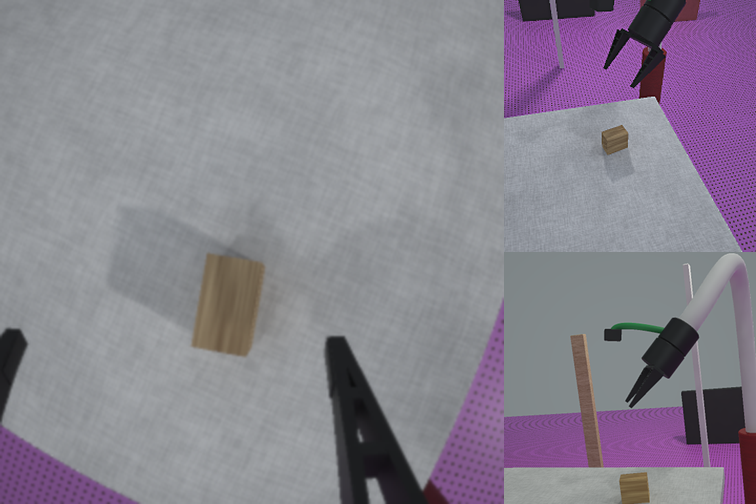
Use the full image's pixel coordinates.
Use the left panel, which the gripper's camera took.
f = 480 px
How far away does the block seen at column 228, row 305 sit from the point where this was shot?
28.1 centimetres
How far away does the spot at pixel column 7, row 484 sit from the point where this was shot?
106.0 centimetres
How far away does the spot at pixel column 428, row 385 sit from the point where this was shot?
31.9 centimetres
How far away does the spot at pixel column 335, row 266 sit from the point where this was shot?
33.1 centimetres
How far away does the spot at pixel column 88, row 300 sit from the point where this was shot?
34.0 centimetres
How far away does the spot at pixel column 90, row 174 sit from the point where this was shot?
34.8 centimetres
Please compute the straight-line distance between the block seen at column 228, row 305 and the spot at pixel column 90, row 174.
15.6 centimetres
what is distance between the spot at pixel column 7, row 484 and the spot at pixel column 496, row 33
136.3 centimetres
